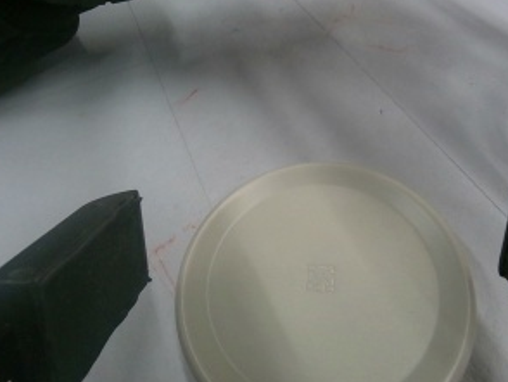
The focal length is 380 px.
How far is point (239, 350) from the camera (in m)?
0.095
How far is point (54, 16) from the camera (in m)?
0.167
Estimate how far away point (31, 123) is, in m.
0.180
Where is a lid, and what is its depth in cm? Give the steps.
Location: (325, 298)
Edges: (180, 277), (469, 277)
Size in pixels = 469 - 180 = 289 px
Real size ≈ 7.9 cm
Distance = focal length * real size / size in pixels = 380 * 7.9 / 289 = 10.4 cm
